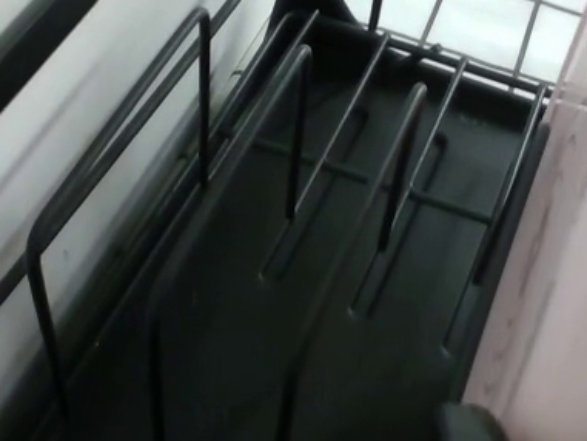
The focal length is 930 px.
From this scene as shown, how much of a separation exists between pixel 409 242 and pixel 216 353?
7.5cm

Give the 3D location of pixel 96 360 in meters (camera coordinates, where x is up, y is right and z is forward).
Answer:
(-0.038, -0.053, 0.251)

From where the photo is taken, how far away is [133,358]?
9.97 inches

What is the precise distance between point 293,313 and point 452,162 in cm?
8.6

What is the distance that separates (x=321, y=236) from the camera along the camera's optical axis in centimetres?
29.1

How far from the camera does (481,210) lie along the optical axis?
0.306 m

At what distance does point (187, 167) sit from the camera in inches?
11.52

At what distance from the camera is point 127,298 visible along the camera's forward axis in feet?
0.866

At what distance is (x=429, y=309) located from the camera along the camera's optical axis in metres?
0.279

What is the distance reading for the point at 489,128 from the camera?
1.090 feet

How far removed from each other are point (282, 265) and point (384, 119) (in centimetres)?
7.5

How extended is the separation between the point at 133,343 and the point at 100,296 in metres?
0.017

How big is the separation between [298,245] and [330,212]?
0.018 meters

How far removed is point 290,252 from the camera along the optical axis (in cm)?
28.6

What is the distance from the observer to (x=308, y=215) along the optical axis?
0.970 feet

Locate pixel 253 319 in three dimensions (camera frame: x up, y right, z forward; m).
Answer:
(-0.029, -0.012, 0.268)

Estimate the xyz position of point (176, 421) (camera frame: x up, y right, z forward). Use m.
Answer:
(-0.053, -0.031, 0.243)

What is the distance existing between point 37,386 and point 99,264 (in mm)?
39
